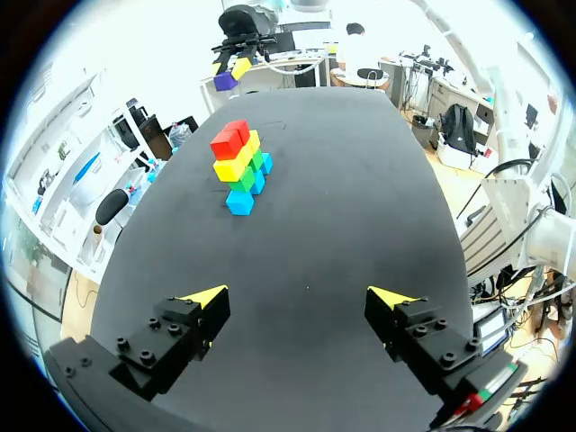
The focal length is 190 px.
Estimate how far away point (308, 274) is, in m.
0.227
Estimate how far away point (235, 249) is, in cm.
25.9
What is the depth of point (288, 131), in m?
0.434
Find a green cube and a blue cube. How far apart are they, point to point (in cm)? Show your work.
Green cube: at (245, 184), depth: about 26.8 cm
Blue cube: at (238, 202), depth: about 27.0 cm
Offset in the image plane: about 2.8 cm
Depth offset = 27.0 - 26.8 = 0.2 cm
Straight-line distance = sqrt(offset in the image plane^2 + depth offset^2) = sqrt(2.8^2 + 0.2^2) = 2.8 cm
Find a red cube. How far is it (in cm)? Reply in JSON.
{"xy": [227, 143], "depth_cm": 21.5}
